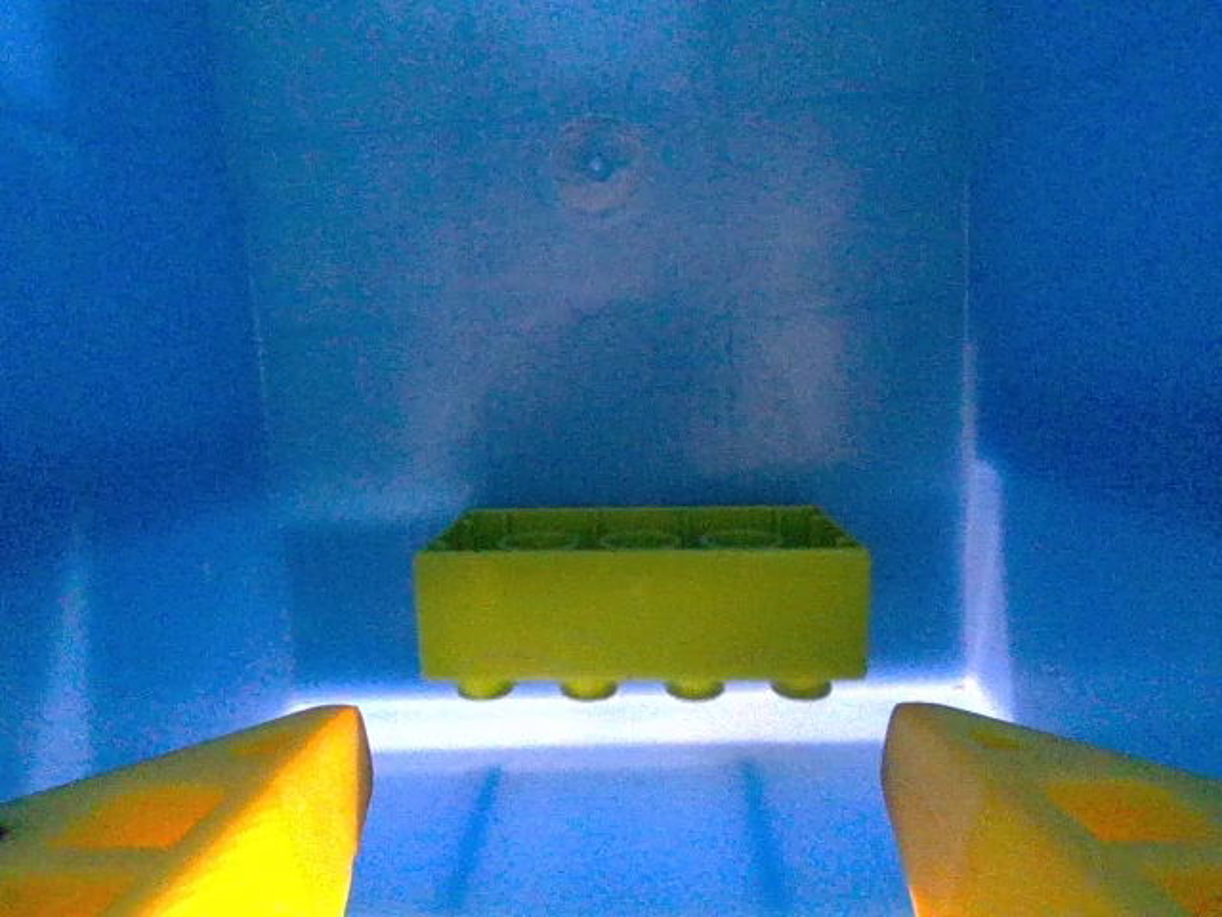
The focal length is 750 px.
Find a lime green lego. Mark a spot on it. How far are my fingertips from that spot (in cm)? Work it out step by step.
Where the fingertips would meet: at (624, 744), depth ≈ 9.3 cm
Lime green lego: at (587, 600), depth ≈ 10.5 cm
Ahead = object depth − fingertip depth = 10.5 − 9.3 = 1.2 cm
Right of the fingertips ≈ -0.5 cm
Down from the fingertips ≈ -1.6 cm
Distance = √(ahead² + right² + down²) = √(1.2² + (-0.5)² + (-1.6)²) = 2.1 cm
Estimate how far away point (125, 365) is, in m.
0.104
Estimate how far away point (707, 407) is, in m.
0.130
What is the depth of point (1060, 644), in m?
0.113
